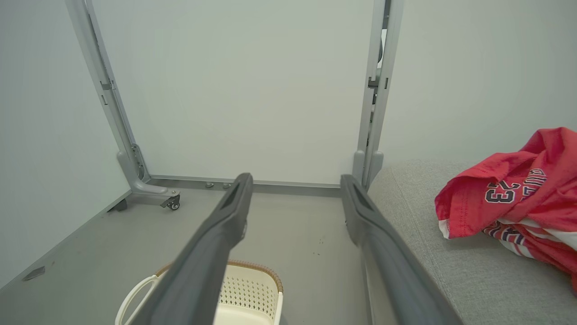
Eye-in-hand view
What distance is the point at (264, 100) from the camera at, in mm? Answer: Its depth is about 802 mm.
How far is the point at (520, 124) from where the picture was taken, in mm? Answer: I'd estimate 702 mm.
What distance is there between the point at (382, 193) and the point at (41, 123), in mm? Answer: Approximately 923 mm.
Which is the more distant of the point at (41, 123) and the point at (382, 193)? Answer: Looks like the point at (41, 123).
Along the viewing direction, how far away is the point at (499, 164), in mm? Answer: I'd estimate 264 mm.
